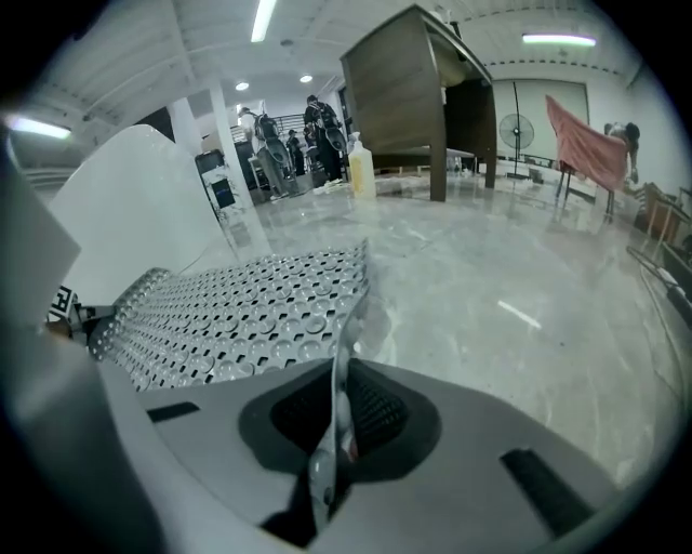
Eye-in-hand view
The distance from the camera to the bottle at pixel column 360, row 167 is 641mm.
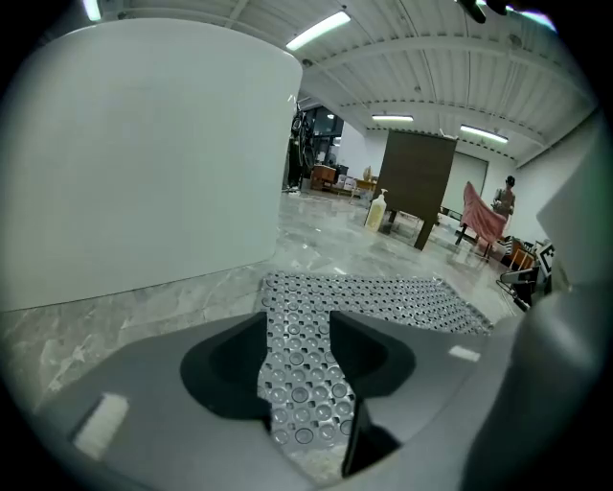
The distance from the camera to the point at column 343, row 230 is 858mm.
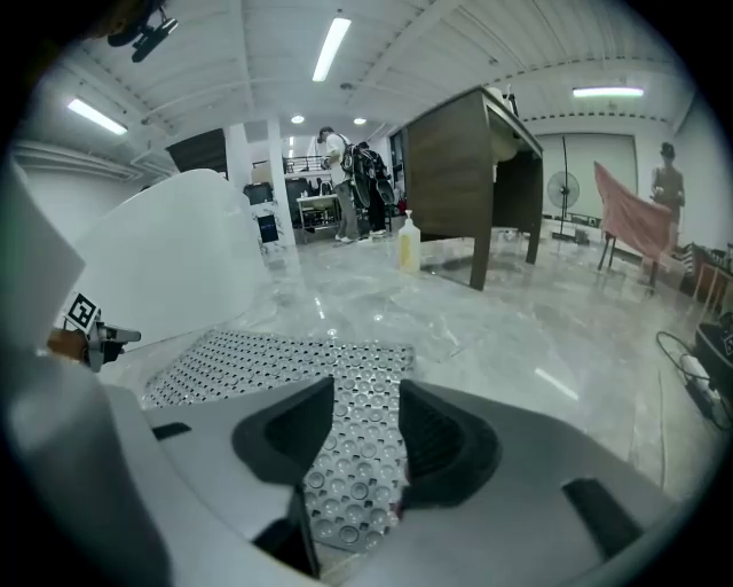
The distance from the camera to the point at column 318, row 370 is 329mm.
